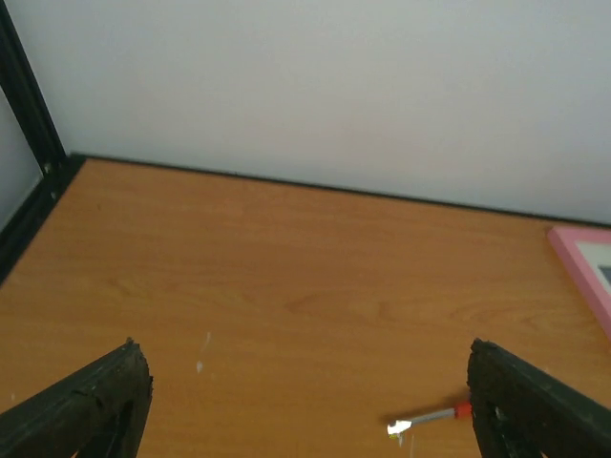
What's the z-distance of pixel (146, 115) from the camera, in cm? 52.3
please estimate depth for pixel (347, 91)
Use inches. 19.0
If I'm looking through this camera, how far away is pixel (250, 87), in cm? 48.4
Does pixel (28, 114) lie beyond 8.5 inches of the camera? yes
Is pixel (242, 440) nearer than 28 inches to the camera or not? yes
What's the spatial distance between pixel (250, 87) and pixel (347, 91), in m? 0.126
